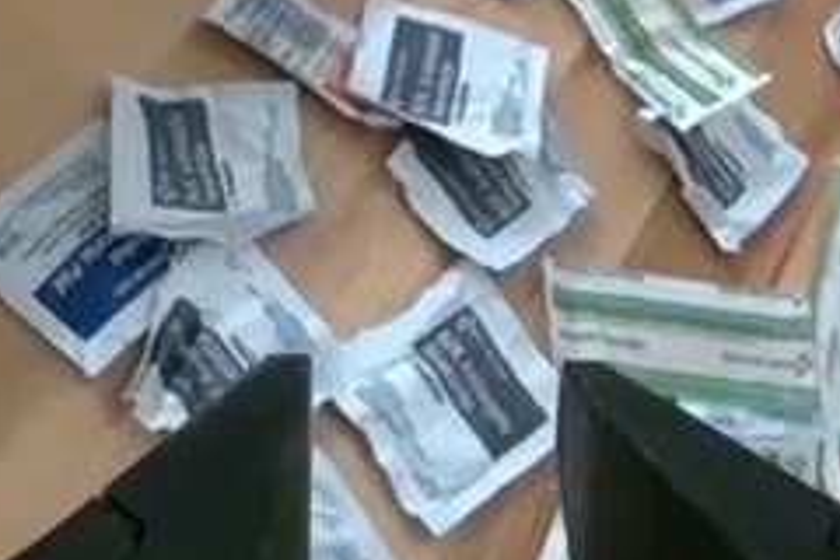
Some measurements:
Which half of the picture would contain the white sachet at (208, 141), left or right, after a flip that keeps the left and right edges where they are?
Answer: left
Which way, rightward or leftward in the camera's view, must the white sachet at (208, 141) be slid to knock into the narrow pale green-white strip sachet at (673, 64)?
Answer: rightward
